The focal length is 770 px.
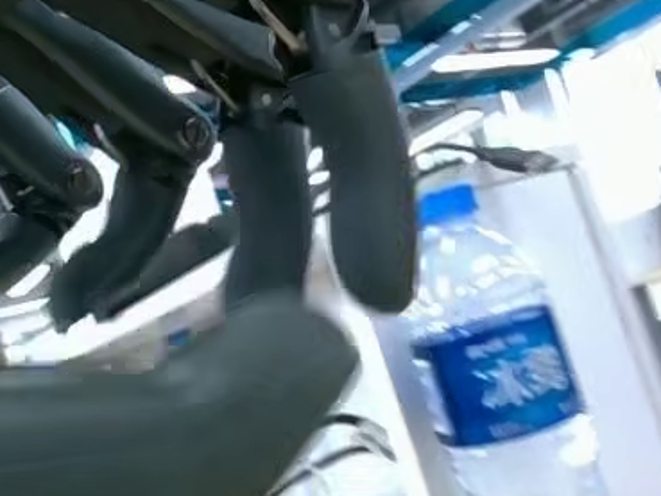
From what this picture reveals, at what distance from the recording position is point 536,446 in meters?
0.31

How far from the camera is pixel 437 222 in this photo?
340 mm

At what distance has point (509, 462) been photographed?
0.31 m

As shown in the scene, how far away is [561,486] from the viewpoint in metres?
0.31
